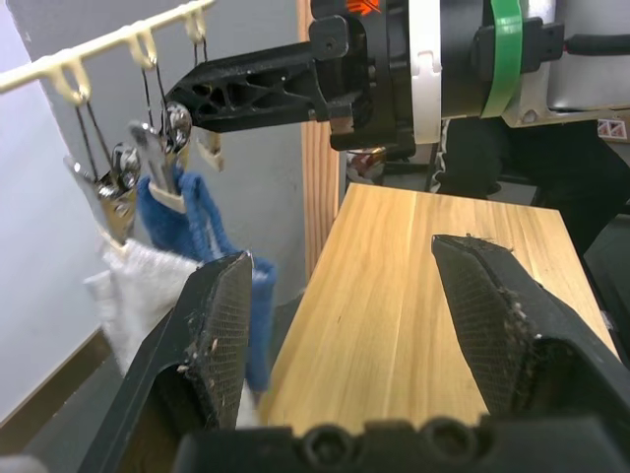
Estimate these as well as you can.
<question>How far back from the lens is point [461, 270]?</question>
<answer>3.6 inches</answer>
<question>What's the range from the camera to point [442, 271]?</question>
<answer>4.2 inches</answer>
<question>Check if point [539, 268] is closer to camera than point [271, 54]. Return a boolean.</question>
<answer>False</answer>
